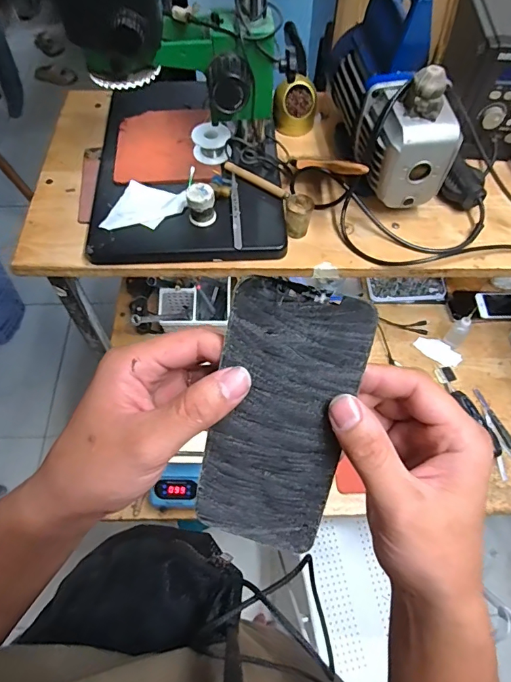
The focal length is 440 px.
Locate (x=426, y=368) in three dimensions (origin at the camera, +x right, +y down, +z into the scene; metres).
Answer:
(0.369, 0.060, 0.941)

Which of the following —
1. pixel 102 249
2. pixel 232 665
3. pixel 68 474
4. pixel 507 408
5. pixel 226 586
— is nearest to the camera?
pixel 68 474

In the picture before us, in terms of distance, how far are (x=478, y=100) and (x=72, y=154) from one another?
1.875 feet

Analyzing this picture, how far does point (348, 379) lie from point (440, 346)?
0.805 m

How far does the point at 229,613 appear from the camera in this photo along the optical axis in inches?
13.11

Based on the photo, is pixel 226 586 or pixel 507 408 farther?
pixel 507 408

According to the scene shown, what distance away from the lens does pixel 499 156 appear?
663 millimetres

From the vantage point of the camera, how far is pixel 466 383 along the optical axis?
915 millimetres

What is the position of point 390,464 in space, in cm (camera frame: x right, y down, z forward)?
(6.7, 6.1, 21.5)

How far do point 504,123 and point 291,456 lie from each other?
2.020 ft

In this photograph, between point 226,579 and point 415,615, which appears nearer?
point 415,615

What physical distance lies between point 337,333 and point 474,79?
1.772ft

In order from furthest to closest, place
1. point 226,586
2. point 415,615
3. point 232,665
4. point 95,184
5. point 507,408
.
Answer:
point 507,408, point 95,184, point 226,586, point 232,665, point 415,615

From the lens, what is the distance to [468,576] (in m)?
0.221

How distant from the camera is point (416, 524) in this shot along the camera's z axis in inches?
8.16

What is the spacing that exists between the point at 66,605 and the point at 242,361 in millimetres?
290

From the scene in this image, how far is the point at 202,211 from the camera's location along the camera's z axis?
55.8 centimetres

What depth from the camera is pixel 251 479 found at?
254mm

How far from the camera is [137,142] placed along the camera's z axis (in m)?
0.654

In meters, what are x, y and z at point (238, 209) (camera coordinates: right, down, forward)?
(-0.022, -0.172, 0.588)

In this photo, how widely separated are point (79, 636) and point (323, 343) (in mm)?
333

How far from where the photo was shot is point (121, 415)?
22.8 cm

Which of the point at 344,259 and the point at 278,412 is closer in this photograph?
the point at 278,412
